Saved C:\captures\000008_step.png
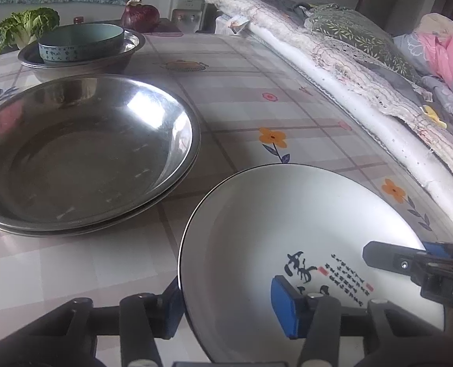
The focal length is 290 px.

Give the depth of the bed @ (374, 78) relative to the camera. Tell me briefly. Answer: 45.8 cm, roughly.
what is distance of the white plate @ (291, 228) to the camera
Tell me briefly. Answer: Roughly 19.6 cm from the viewpoint.
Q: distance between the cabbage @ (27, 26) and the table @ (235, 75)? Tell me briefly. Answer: 51.4 cm or so.
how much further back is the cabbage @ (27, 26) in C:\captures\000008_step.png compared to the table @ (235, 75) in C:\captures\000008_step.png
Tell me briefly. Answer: 6.9 cm more distance.
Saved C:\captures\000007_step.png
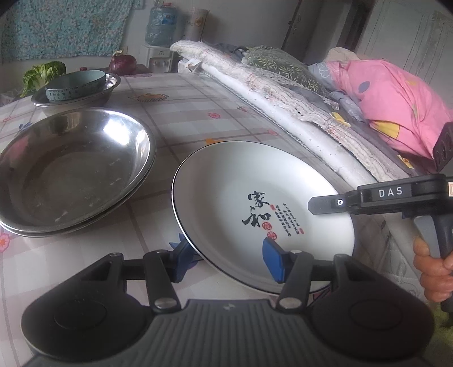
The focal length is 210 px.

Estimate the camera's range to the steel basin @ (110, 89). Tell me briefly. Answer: 26.3 cm, roughly.
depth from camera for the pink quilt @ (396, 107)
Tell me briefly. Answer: Around 40.6 cm.
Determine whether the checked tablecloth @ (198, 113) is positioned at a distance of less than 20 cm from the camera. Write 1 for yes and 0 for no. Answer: 0
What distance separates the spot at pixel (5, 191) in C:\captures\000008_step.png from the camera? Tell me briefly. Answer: 17.8 cm or so.
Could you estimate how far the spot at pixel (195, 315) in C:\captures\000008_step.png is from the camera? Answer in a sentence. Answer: Its depth is about 12.7 cm.
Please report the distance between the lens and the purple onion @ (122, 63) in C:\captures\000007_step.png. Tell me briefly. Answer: Around 50.5 cm.
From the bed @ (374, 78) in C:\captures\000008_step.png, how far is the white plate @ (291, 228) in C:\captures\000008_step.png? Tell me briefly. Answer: Close to 41.1 cm.
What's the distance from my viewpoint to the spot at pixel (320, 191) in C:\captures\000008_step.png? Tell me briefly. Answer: Roughly 21.1 cm from the viewpoint.
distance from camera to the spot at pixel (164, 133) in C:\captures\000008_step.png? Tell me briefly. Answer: Somewhere near 24.9 cm.
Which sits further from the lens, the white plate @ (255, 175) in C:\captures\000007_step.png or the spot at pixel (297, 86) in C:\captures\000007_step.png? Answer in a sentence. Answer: The spot at pixel (297, 86) in C:\captures\000007_step.png is further.
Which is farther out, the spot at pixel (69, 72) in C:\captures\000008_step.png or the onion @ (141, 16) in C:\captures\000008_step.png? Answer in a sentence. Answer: My answer is the onion @ (141, 16) in C:\captures\000008_step.png.
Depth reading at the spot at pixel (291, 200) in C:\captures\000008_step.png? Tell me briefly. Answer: Approximately 20.4 cm.
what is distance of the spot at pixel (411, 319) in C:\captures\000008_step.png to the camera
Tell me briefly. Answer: Maybe 7.0 cm.
